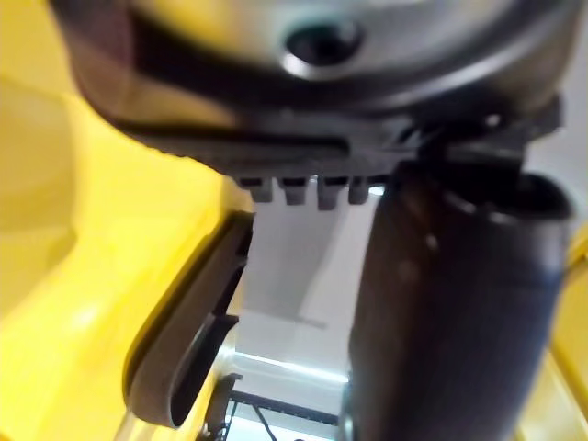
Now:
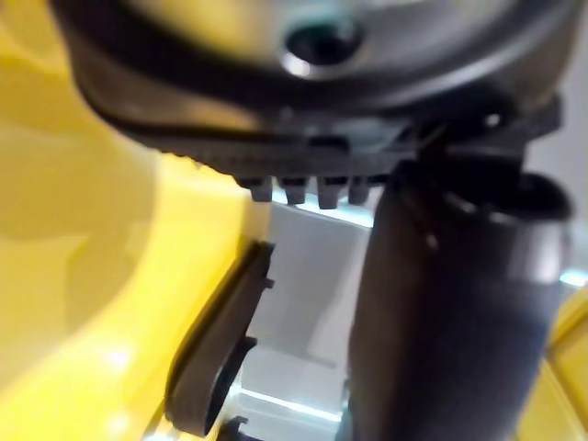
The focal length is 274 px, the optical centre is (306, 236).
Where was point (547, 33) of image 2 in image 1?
on the gripper
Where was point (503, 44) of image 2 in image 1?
on the gripper
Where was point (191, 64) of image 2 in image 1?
on the gripper
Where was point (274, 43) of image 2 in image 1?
moved
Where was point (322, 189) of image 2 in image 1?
on the gripper
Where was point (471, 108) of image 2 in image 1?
on the gripper
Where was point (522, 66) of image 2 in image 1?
on the gripper
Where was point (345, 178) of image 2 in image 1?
on the gripper
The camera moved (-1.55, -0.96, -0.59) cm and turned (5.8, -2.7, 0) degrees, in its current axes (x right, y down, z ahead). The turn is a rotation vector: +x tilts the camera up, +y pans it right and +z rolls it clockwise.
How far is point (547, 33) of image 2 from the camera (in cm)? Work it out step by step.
In image 1: it moves with the camera, so can't triangulate
Estimated depth ≈ 4.2 cm
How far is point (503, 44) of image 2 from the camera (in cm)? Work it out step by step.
In image 1: it moves with the camera, so can't triangulate
Estimated depth ≈ 4.2 cm
